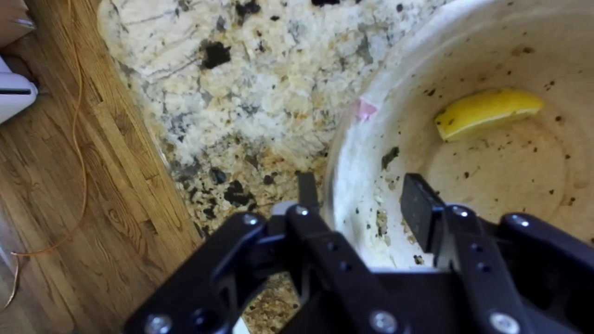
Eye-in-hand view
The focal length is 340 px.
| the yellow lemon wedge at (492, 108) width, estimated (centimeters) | 2.2 |
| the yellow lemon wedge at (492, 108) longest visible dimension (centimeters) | 5.7 |
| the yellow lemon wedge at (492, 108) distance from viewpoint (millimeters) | 196 |
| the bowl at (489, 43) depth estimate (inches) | 6.8 |
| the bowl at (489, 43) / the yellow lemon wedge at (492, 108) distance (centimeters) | 4.0 |
